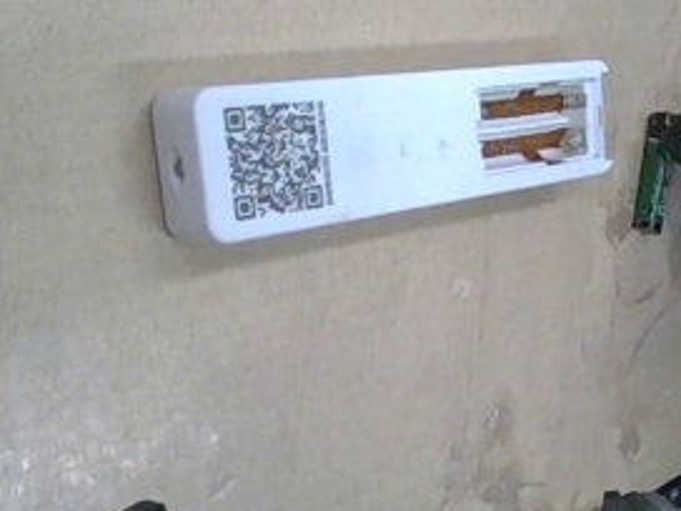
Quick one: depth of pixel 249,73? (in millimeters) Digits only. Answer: 274
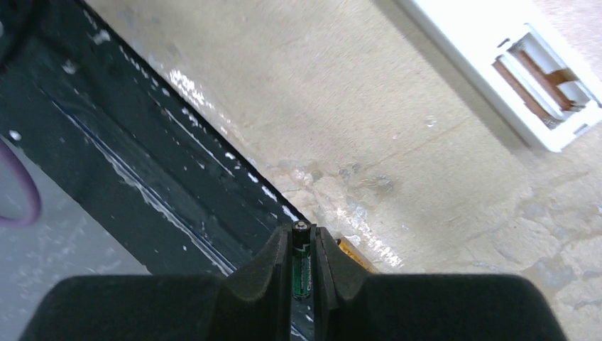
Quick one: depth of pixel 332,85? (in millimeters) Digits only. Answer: 183
